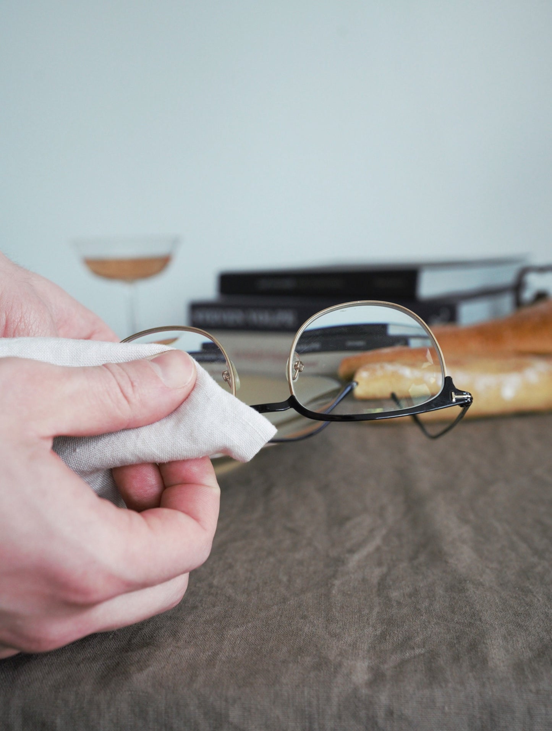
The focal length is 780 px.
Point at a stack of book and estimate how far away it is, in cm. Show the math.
Position in the image: (314, 289)
Endpoints: (188, 319), (516, 277)
Size in pixels = √((516 - 188)² + (319 - 277)²) = 331 px
Physical size ≈ 21.8 cm
Depth = focal length · physical size / size in pixels = 780 · 21.8 / 331 = 51.4 cm
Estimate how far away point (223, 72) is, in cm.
67.1
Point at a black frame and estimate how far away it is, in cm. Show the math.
Position in the image: (326, 417)
Endpoints: (121, 341), (472, 402)
Size in pixels = √((472 - 121)² + (402 - 341)²) = 356 px
Physical size ≈ 12.0 cm
Depth = focal length · physical size / size in pixels = 780 · 12.0 / 356 = 26.3 cm
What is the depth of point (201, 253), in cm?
70.8
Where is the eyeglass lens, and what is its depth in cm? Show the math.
Position in the image: (366, 362)
Endpoints: (292, 363), (441, 360)
Size in pixels = √((441 - 292)² + (363 - 360)²) = 149 px
Physical size ≈ 5.6 cm
Depth = focal length · physical size / size in pixels = 780 · 5.6 / 149 = 29.3 cm
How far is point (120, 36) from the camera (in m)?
0.647
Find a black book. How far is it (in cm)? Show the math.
Position in the image: (309, 307)
Endpoints: (188, 318), (513, 305)
Size in pixels = √((513 - 188)² + (318 - 305)²) = 325 px
Physical size ≈ 21.8 cm
Depth = focal length · physical size / size in pixels = 780 · 21.8 / 325 = 52.3 cm
